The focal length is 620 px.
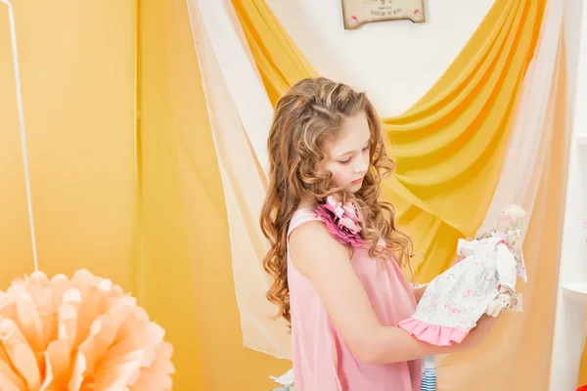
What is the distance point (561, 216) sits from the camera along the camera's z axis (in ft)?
6.43

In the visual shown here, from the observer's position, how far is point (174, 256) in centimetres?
177

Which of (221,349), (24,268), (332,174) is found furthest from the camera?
(221,349)

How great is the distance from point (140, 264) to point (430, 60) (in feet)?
3.63

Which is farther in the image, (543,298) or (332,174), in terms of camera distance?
(543,298)

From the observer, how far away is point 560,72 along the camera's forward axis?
1.91 m

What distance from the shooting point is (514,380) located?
6.72ft

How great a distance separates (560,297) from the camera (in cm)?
174

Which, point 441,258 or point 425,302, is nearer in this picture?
point 425,302

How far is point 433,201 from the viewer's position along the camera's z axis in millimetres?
1980

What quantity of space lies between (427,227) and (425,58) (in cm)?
55

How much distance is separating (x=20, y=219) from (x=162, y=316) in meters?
0.73

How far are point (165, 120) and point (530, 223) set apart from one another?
3.85ft

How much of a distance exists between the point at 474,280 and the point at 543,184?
2.56 feet

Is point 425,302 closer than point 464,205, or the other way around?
point 425,302

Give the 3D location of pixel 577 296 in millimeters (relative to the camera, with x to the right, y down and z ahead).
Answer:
(783, 279, 1713)

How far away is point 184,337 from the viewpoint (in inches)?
70.6

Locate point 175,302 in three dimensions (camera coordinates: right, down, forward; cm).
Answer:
(-34, 31, 178)

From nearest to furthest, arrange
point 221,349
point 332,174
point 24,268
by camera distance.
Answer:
point 24,268 → point 332,174 → point 221,349

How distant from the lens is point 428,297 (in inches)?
53.4

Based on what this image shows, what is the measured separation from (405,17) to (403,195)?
0.57 meters

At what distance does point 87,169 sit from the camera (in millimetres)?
1351

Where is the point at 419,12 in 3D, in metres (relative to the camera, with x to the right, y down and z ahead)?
(0.40, -0.58, 1.96)
